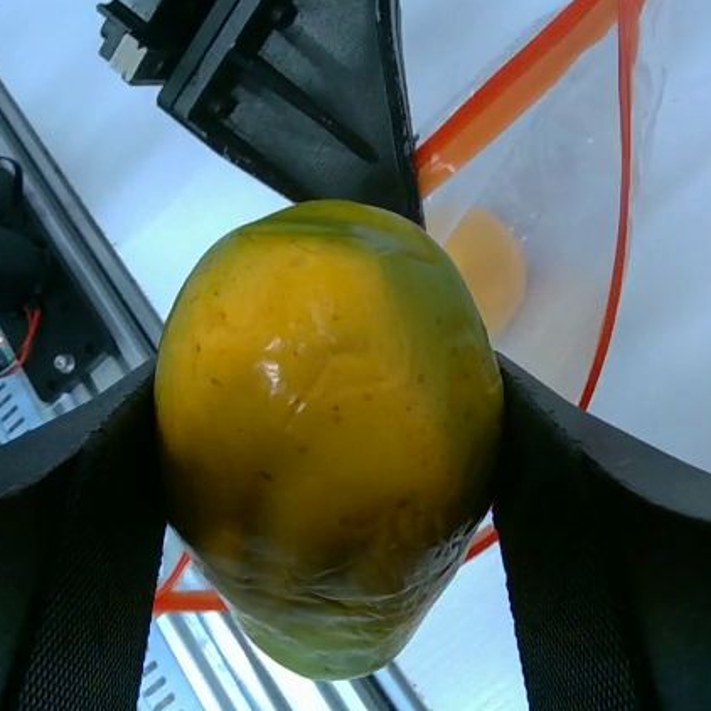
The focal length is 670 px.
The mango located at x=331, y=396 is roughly 2.3 inches across.
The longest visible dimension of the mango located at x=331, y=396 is 3.8 inches.
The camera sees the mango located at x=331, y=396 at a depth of 3.9 inches.
